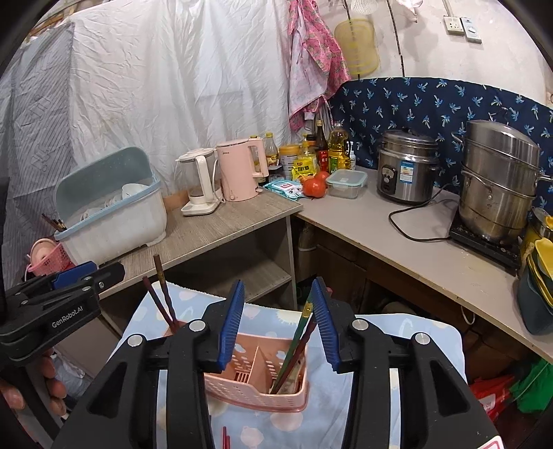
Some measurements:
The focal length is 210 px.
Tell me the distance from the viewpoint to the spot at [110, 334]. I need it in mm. Estimated at 516 mm.
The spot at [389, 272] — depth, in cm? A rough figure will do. That's 60 cm.
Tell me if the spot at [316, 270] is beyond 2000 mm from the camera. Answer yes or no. No
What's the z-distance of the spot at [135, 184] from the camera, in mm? The spot at [135, 184] sits about 643 mm away.
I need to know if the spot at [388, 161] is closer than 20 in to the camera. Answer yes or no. No
